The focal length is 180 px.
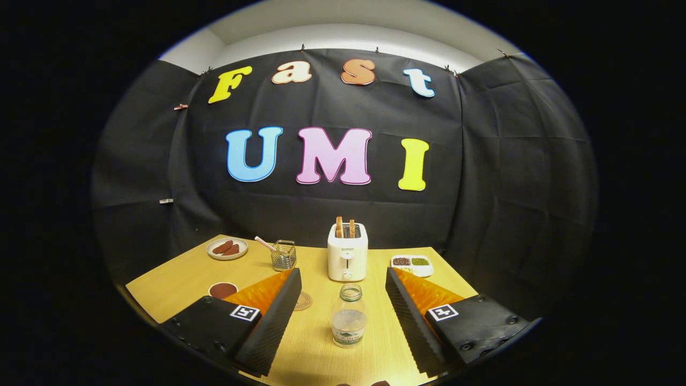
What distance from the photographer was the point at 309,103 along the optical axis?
73.3 cm

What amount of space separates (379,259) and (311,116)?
79.5 centimetres

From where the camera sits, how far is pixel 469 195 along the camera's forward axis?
825 millimetres

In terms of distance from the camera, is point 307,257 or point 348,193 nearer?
point 307,257

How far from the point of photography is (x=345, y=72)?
735 millimetres

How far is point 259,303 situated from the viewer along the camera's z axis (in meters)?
0.081

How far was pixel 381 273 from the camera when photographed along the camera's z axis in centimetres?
54.8

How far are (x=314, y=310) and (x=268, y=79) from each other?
1.210m

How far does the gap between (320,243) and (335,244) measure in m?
0.363

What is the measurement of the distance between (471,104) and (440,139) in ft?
1.436

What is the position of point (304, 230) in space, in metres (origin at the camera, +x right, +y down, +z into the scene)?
(-0.202, 0.166, 0.799)

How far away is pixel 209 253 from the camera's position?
0.514 metres

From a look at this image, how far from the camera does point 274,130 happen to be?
2.388ft

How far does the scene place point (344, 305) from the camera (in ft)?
0.709

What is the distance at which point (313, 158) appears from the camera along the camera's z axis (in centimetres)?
75.6

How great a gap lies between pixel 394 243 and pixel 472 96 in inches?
47.11

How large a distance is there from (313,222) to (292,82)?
0.862 meters

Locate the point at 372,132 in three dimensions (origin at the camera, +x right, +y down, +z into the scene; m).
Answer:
(0.123, -0.373, 0.778)

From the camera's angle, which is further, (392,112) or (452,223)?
(452,223)

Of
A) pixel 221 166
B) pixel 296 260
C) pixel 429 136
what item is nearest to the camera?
pixel 296 260

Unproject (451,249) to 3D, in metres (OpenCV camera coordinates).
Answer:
(0.631, 0.339, 0.889)

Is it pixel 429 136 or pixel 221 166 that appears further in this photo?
pixel 429 136

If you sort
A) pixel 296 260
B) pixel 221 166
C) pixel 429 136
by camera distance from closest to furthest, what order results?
pixel 296 260 → pixel 221 166 → pixel 429 136
